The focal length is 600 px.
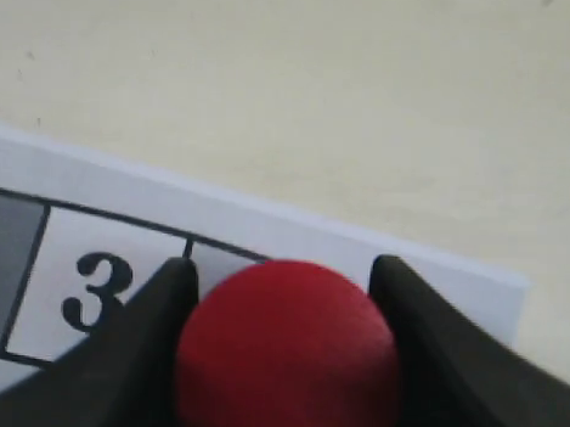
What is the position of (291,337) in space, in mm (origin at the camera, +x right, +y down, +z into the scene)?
(1, 19, 95)

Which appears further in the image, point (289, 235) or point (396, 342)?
point (289, 235)

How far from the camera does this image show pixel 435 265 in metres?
0.193

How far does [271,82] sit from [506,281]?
3.85 inches

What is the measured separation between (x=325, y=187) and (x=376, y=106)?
1.28 inches

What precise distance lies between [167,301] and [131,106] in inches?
4.40

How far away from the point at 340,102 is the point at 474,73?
4.6 centimetres

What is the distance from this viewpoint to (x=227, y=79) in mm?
195

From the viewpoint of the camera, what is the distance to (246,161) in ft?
0.632

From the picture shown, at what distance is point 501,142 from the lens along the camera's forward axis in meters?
0.199

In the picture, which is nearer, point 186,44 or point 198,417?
point 198,417

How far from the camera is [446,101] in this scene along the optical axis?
199mm

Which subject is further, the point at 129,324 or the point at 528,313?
the point at 528,313

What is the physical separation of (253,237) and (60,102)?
77mm

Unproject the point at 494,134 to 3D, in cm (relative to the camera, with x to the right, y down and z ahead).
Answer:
(6.9, -2.6, 19.9)

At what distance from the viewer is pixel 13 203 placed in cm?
18.6

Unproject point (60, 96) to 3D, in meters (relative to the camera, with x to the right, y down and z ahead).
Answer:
(-0.073, -0.038, 0.191)

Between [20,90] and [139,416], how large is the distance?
0.488ft

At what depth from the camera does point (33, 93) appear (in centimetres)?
19.0

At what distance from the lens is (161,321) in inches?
3.56

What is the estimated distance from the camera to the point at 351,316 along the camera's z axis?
3.81 inches
